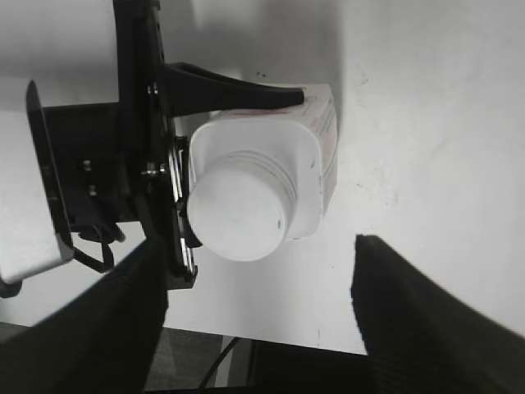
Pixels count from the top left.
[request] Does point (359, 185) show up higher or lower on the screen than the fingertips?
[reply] Point (359, 185) is higher in the picture.
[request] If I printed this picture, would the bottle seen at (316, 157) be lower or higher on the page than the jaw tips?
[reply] In the picture, the bottle seen at (316, 157) appears higher than the jaw tips.
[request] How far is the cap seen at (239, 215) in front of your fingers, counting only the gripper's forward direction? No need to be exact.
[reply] 3 cm along the approach axis.
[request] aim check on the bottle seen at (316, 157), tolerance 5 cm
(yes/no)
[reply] Yes.
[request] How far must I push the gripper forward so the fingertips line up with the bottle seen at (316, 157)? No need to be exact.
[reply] 5 cm or so.
